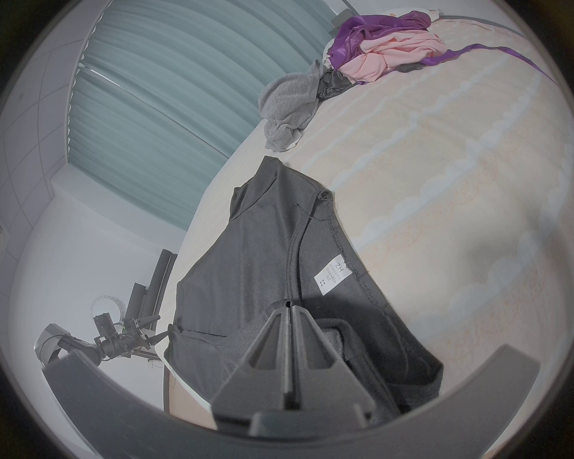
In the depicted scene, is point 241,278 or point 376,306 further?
point 241,278

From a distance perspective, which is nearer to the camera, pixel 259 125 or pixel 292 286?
pixel 292 286

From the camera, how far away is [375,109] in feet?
0.556

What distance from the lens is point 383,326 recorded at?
0.075 meters

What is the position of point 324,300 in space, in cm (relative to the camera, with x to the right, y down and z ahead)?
(3.1, 5.6, 11.5)

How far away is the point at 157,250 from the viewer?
192.8cm

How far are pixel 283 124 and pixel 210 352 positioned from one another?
1.390 ft

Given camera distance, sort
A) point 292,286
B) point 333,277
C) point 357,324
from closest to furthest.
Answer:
point 357,324
point 333,277
point 292,286

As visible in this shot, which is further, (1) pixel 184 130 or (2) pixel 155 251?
(2) pixel 155 251

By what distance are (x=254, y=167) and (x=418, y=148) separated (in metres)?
0.412

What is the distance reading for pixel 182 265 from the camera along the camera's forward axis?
0.637 metres

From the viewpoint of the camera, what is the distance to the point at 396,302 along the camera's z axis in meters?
0.080

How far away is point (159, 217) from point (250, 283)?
110.17 inches

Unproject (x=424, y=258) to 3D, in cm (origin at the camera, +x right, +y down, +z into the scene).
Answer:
(8.8, 1.9, 7.7)

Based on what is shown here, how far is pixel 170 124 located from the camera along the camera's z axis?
1.147 meters

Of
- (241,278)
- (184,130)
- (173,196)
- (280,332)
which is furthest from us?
(173,196)

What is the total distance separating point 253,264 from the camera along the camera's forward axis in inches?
7.98

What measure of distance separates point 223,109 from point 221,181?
0.920 metres

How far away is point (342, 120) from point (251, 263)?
267 millimetres

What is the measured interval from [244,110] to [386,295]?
5.386 feet

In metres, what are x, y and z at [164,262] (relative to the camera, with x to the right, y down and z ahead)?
(-1.782, 0.492, 1.886)

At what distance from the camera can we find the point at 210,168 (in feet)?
5.268

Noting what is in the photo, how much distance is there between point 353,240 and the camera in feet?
0.403
